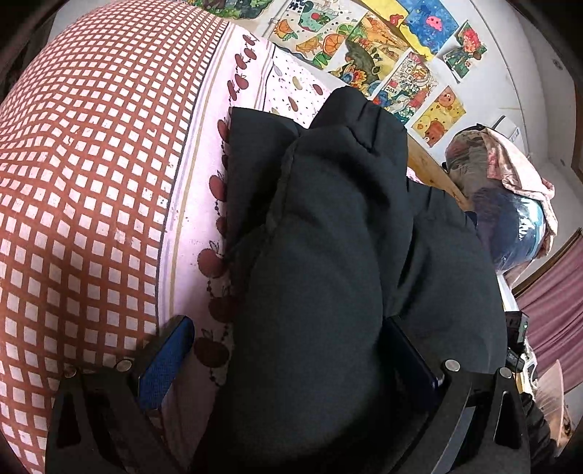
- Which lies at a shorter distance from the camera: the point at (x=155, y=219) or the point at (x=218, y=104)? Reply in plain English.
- Going with the point at (x=155, y=219).
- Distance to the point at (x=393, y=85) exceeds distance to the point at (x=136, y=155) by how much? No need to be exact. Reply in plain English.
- The point at (x=393, y=85) is 641 mm farther back.
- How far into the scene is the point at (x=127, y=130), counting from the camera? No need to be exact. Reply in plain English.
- About 78 mm.
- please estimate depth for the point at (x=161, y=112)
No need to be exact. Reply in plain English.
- That's 96 mm.
